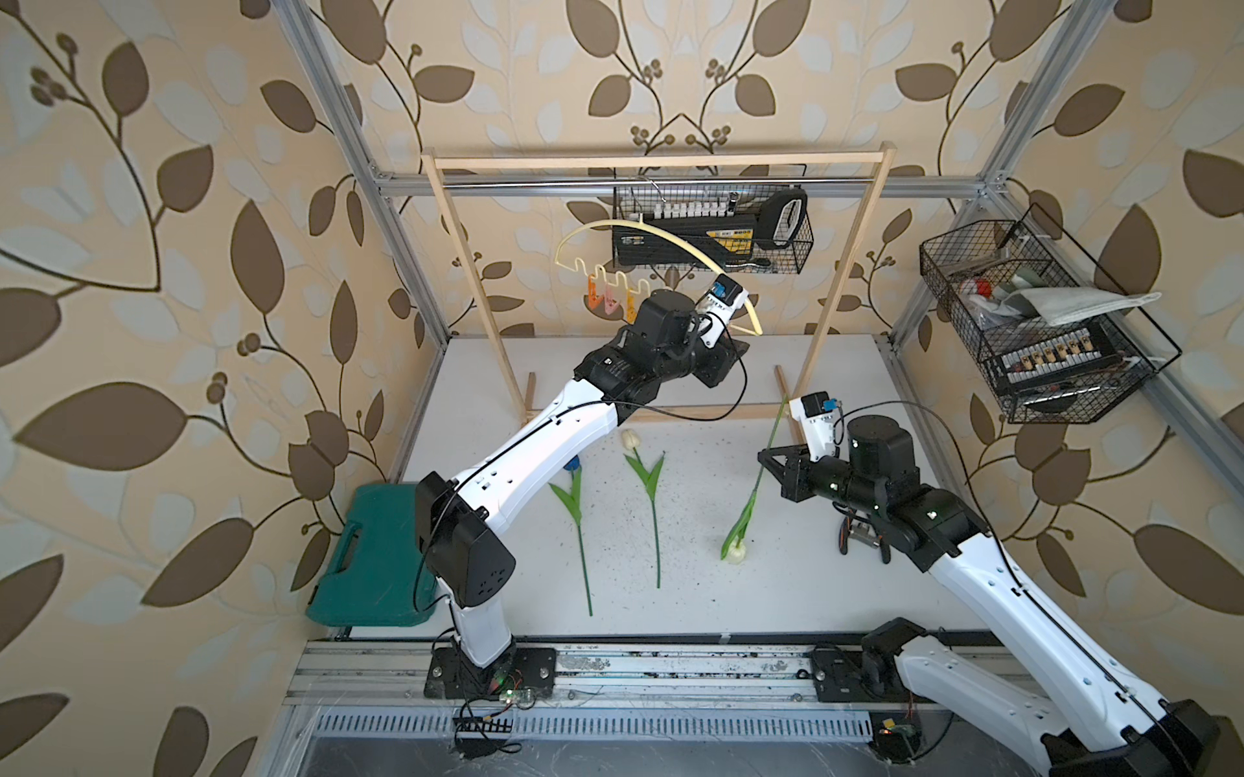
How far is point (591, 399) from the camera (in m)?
0.52
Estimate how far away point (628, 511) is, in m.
0.94
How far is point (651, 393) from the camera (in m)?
0.57
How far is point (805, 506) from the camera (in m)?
0.66
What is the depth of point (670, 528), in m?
0.92
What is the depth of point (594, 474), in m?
0.99
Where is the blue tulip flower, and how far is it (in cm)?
(574, 501), 93.3 cm
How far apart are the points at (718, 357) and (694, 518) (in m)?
0.41
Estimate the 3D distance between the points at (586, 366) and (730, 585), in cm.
53.1
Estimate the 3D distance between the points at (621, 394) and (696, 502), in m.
0.49
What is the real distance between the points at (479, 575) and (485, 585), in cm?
2.5
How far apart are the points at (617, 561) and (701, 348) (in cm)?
45.7
